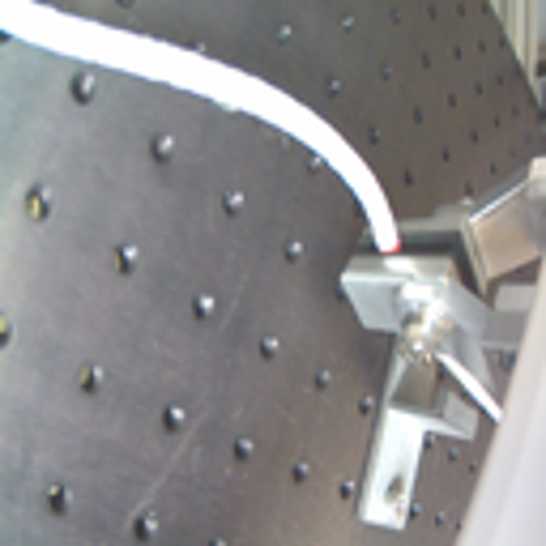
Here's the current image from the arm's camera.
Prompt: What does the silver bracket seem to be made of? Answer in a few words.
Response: Shiny metal

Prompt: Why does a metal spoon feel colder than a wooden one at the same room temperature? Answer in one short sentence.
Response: Metal conducts heat away from your hand faster than wood does.

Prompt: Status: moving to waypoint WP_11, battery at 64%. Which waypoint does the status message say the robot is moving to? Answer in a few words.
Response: WP_11

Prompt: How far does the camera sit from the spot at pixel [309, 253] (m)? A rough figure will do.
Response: 0.15 metres.

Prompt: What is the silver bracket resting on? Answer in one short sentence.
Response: The silver bracket is on a dark surface covered with rows of small holes.

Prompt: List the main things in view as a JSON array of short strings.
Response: ["white cable or tube", "silver bracket", "dark surface with rows of holes"]

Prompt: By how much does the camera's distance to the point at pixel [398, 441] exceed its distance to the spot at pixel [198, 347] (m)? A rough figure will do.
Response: 0.05 metres.

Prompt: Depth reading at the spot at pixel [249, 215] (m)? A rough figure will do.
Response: 0.13 metres.

